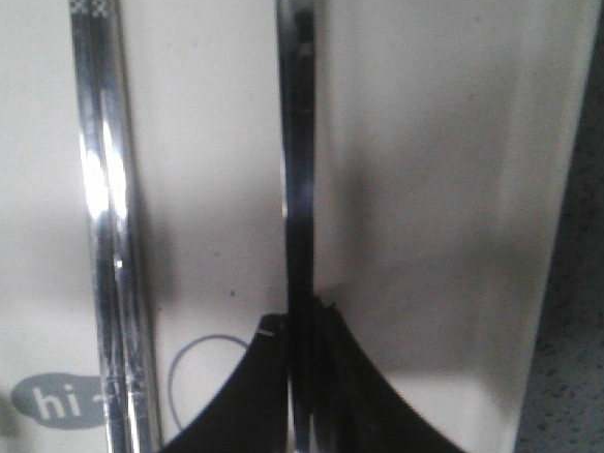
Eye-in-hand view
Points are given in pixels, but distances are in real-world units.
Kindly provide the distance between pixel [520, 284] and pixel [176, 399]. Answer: About 9.4 centimeters apart.
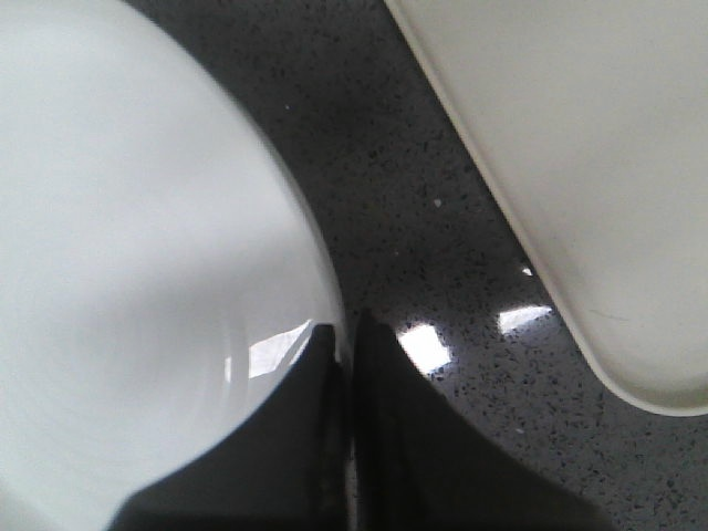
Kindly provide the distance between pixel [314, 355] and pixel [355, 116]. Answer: About 13.1 centimeters apart.
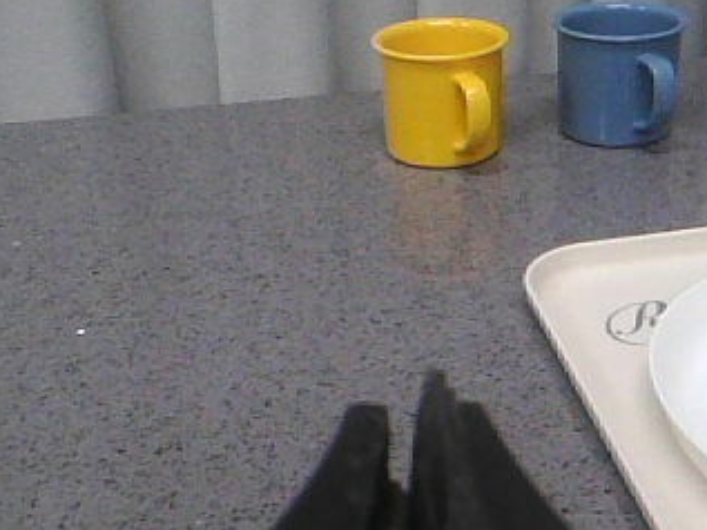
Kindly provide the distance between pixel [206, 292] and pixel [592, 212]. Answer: About 19.8 centimeters apart.
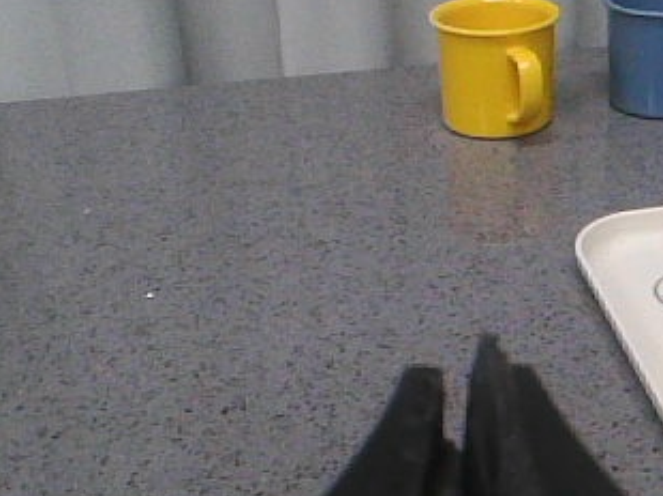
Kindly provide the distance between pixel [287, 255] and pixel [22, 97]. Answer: About 31.3 centimeters apart.
